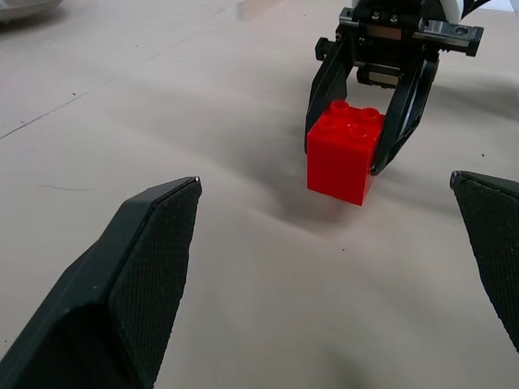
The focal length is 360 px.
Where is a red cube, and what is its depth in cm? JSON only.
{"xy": [343, 139], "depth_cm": 17.2}
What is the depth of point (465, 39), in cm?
17.4
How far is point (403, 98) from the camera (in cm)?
17.9
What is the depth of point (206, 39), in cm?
43.5
